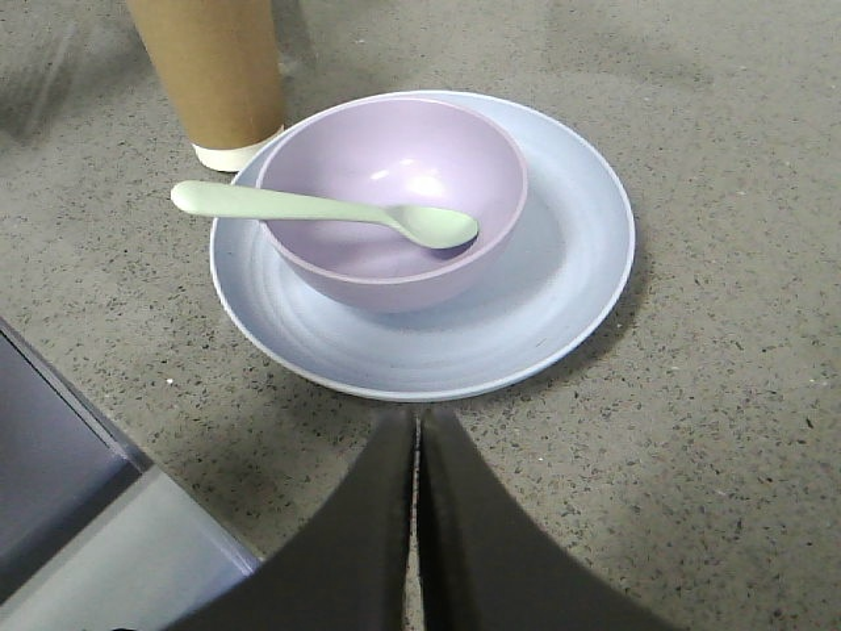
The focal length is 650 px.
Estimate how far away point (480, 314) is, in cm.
34.0
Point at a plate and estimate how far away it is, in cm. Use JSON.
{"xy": [549, 289], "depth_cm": 34.7}
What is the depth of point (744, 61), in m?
0.484
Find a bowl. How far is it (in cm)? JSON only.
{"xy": [389, 150], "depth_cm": 38.6}
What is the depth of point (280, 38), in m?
0.531
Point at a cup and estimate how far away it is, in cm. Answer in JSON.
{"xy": [212, 49], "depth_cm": 34.8}
